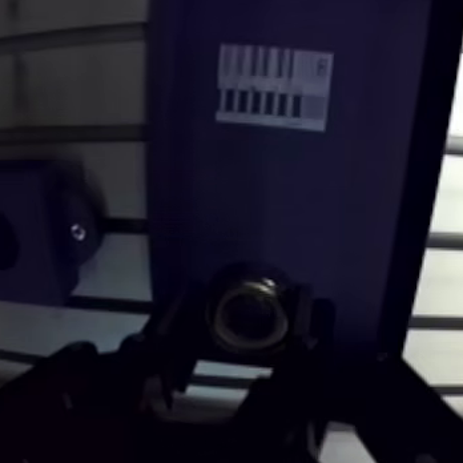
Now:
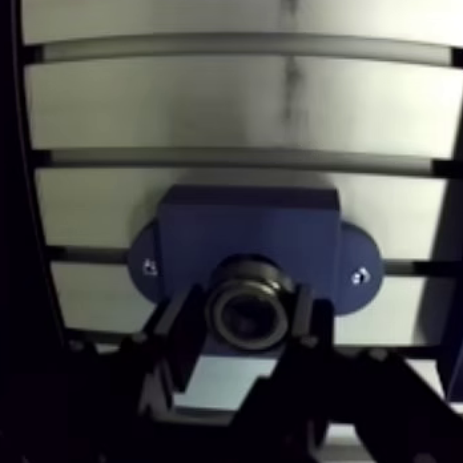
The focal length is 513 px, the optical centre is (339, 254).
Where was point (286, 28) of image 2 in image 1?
[13, 31]
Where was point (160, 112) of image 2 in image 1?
out of view
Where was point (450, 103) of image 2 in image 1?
[135, 72]
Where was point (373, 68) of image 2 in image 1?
[72, 53]
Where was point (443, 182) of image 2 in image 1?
[141, 145]
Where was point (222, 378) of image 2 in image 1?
[17, 324]
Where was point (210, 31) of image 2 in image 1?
out of view
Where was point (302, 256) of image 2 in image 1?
[21, 211]
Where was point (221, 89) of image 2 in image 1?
out of view
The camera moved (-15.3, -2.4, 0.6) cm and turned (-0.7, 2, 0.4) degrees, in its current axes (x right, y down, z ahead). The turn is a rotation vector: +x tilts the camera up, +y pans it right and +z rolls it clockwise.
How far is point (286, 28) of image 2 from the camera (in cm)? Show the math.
In image 1: (13, 31)
Lens distortion: too large to triangulate
Depth by eye ~ 19.0 cm
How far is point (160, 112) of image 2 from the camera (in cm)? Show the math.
In image 1: out of view, so can't triangulate
Depth by eye ~ 20.2 cm
